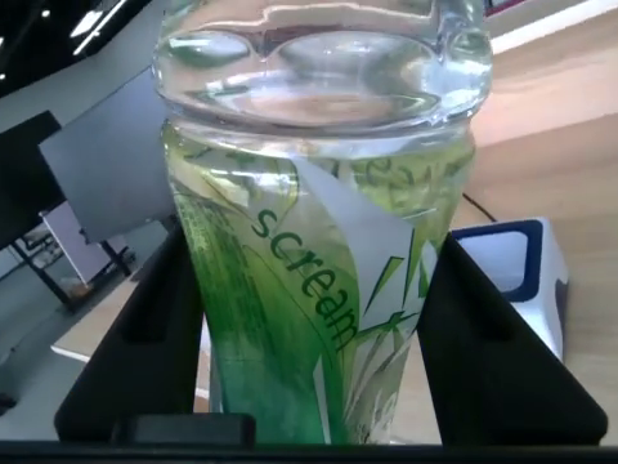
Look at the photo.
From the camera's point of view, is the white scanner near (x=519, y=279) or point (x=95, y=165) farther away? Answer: point (x=95, y=165)
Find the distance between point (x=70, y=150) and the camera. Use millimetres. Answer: 1006 mm
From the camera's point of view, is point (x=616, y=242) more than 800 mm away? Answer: no
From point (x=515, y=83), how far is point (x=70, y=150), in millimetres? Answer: 964 mm
